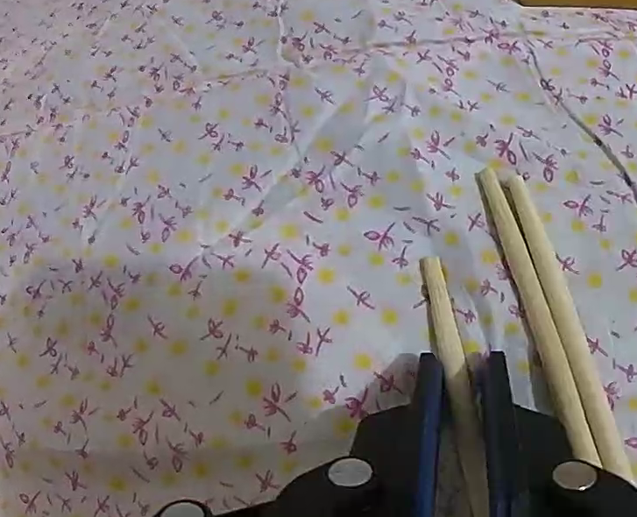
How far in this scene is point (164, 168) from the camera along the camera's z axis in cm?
16.8

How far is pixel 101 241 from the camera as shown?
0.161 metres

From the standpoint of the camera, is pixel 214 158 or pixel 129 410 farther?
pixel 214 158

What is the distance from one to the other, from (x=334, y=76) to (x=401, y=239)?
65 millimetres

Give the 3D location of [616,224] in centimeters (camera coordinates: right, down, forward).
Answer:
(7.9, -0.9, 13.0)

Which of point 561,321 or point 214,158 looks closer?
point 561,321

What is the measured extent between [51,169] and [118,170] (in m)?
0.033

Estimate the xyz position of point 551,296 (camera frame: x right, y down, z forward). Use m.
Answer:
(0.056, 0.010, 0.123)

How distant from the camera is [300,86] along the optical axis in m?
0.172

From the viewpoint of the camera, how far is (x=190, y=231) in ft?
0.510

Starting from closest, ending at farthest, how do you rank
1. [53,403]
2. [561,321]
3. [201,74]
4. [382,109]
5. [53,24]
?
[561,321] < [53,403] < [382,109] < [201,74] < [53,24]

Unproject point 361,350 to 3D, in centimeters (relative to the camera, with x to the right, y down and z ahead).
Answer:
(1.0, 2.2, 13.0)

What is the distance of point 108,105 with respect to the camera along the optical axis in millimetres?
189

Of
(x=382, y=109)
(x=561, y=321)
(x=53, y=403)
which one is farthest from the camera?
(x=382, y=109)

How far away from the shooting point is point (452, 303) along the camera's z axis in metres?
0.130

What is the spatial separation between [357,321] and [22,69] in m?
0.203

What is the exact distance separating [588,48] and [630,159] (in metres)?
0.049

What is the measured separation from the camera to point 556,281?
124 millimetres

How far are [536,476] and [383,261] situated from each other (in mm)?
76

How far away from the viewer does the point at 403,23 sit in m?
0.179

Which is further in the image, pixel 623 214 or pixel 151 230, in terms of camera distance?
pixel 151 230

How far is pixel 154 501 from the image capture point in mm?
123

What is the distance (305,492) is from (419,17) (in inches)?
6.45
